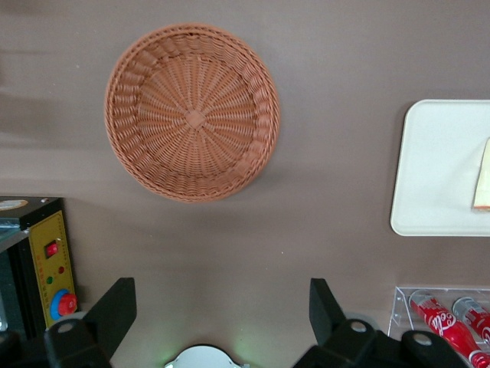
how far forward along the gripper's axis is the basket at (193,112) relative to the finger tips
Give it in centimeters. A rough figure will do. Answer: Something like 40 centimeters.
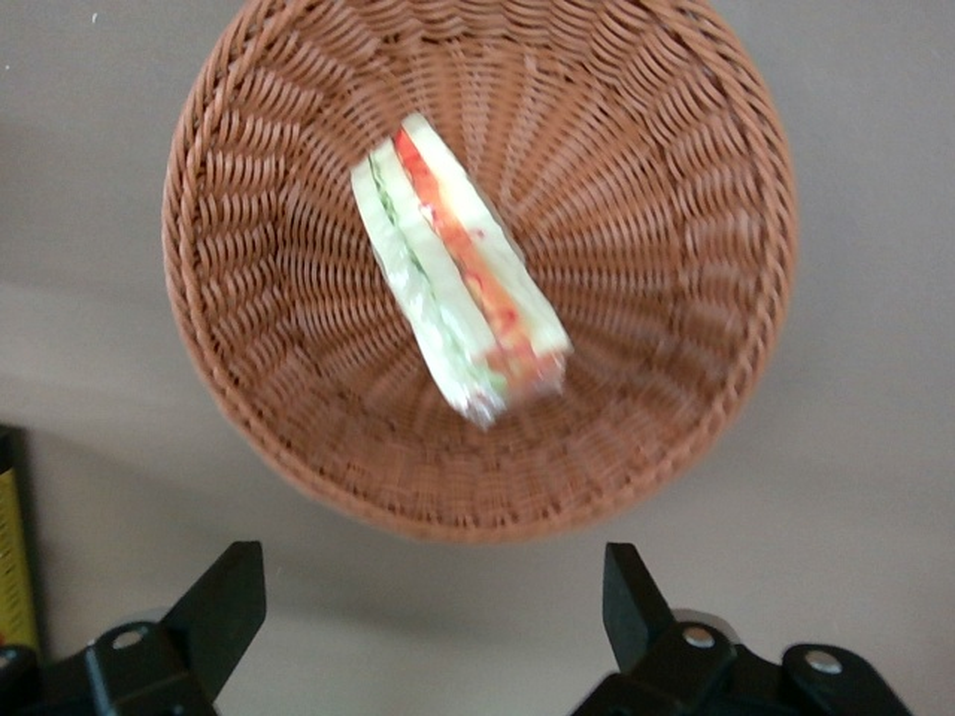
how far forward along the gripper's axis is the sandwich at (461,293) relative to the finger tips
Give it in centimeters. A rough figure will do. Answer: Something like 7 centimeters.
